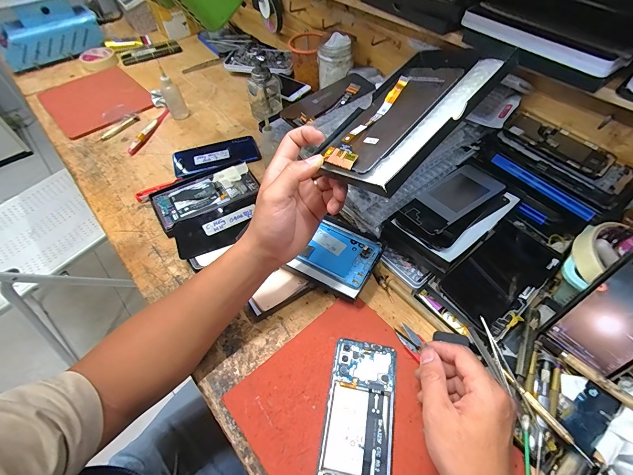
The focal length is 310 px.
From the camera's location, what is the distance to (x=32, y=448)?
235mm

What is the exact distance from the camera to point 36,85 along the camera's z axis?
0.703 metres

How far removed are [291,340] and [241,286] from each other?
0.334 ft

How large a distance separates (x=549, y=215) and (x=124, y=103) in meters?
0.822

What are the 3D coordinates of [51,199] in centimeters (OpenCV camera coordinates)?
(-75.9, -11.0, 88.4)

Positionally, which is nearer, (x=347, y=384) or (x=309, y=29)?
(x=347, y=384)

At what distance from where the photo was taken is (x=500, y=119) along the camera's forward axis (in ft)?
1.338

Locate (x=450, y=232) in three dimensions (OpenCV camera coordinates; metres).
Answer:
(0.168, -0.006, 0.386)

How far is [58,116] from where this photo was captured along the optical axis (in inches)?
27.97

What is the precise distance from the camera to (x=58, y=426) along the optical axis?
256 mm

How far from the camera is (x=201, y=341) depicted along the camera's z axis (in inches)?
13.03

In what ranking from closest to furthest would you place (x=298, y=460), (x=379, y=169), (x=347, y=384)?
1. (x=379, y=169)
2. (x=298, y=460)
3. (x=347, y=384)

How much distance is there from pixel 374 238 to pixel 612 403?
30.0 cm

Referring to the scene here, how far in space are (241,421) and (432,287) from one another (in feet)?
0.884

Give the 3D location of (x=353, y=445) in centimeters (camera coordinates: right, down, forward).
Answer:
(3.6, 20.4, 30.4)

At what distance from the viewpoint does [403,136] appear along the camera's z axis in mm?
280

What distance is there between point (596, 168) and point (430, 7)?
0.289 m

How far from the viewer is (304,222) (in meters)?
0.339

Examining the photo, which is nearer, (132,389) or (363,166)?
(363,166)

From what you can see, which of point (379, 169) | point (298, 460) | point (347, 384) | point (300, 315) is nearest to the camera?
point (379, 169)

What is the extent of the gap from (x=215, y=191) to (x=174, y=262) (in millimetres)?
132

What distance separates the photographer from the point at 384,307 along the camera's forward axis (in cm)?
40.5

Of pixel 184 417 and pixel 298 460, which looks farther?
pixel 184 417
